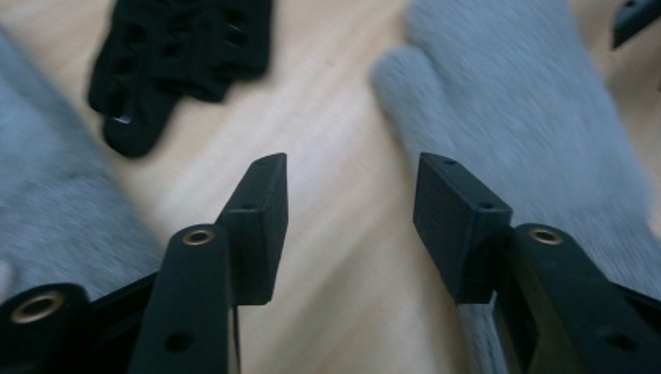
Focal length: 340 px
**Question:** How far does the mitten seen at x=532, y=117 sit from the point at x=30, y=139?
**Answer:** 23.3 centimetres

**Question:** How far does the point at x=532, y=329 sit from the point at x=541, y=33?
**Answer:** 16.8 centimetres

**Question:** How far does the point at x=541, y=190 sit from the point at x=268, y=293?
**Answer:** 12.7 centimetres

